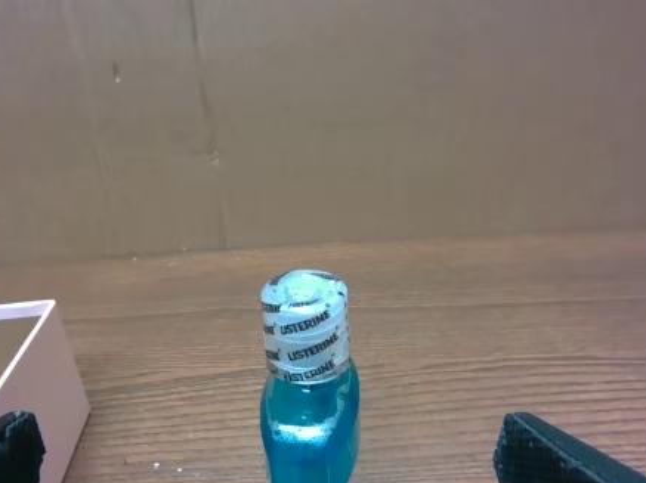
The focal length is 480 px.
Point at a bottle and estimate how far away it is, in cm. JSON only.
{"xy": [311, 401], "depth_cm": 17.1}
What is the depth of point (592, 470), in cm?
6.8
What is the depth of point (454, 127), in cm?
54.7
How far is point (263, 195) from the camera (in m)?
0.600
